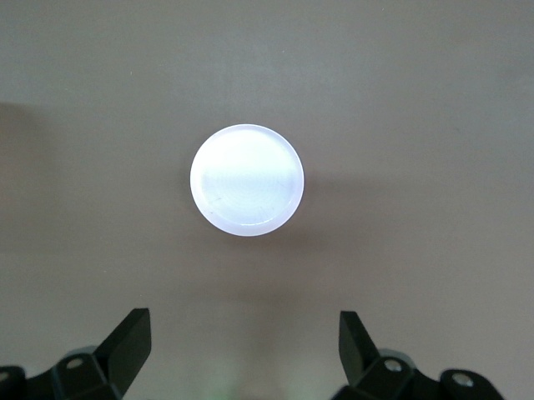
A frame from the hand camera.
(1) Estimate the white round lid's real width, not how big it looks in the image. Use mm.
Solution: 183 mm
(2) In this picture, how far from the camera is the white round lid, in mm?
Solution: 541 mm
